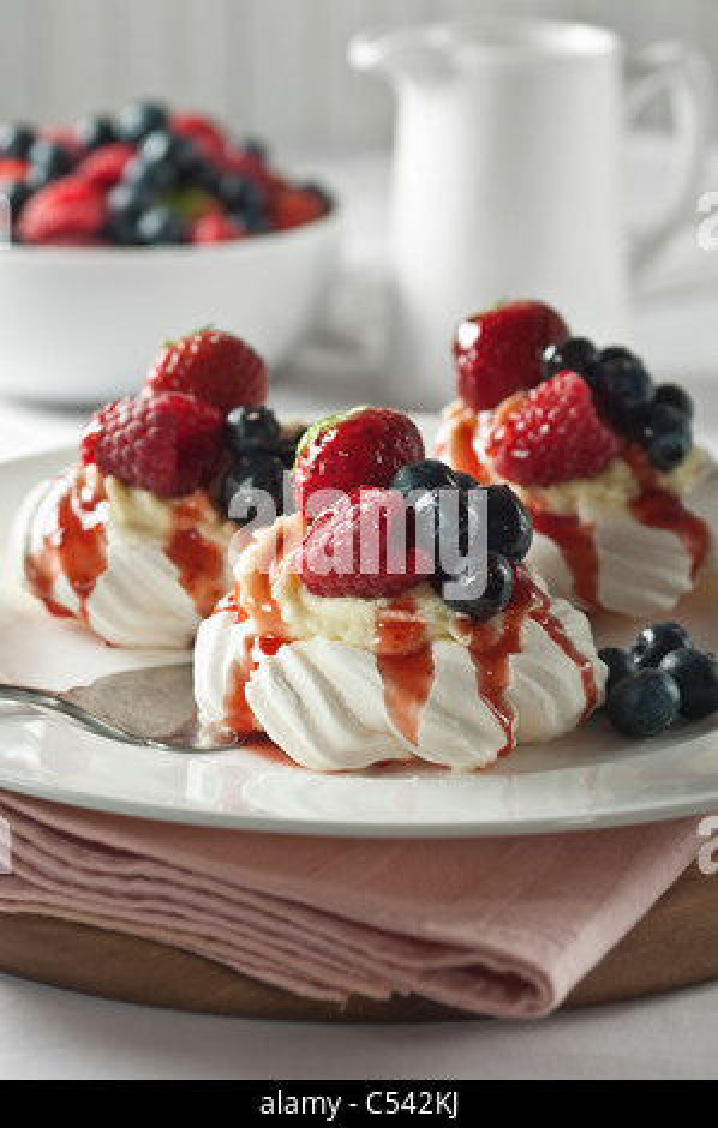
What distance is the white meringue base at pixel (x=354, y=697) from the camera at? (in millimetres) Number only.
558
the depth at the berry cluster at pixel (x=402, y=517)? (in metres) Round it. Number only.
0.56
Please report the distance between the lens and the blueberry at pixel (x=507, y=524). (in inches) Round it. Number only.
22
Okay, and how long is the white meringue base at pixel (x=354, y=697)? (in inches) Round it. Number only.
3
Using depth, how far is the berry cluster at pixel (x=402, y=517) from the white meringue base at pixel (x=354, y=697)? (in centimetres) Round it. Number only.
4
